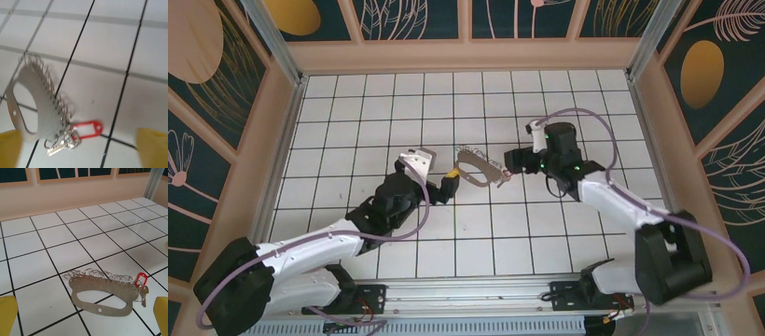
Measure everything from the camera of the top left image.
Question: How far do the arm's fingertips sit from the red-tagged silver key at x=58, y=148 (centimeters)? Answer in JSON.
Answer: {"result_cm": 12.4}

